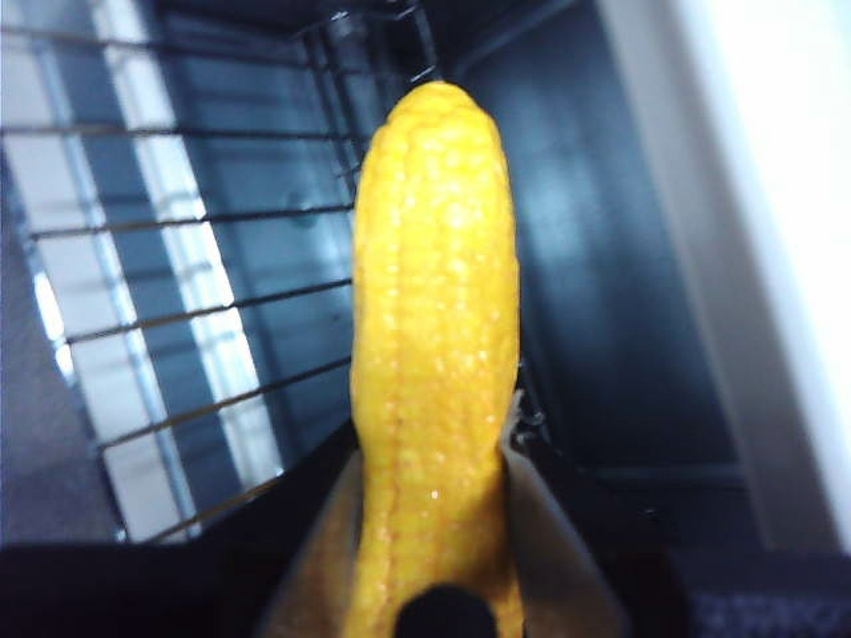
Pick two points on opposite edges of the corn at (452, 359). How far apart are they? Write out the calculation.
Actual span ~ 3.2 cm
Edge pixels: (353, 359), (516, 359)
Span in the image = 516 - 353 = 163 px
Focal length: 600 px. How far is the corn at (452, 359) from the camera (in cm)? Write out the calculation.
Depth = focal length * actual span / span in the image = 600 * 3.2 / 163 = 11.8 cm
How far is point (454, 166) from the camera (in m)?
0.11
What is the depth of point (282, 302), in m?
0.25
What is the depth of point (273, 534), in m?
0.08
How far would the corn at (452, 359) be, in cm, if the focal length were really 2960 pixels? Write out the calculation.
Depth = focal length * actual span / span in the image = 2960 * 3.2 / 163 = 58.1 cm
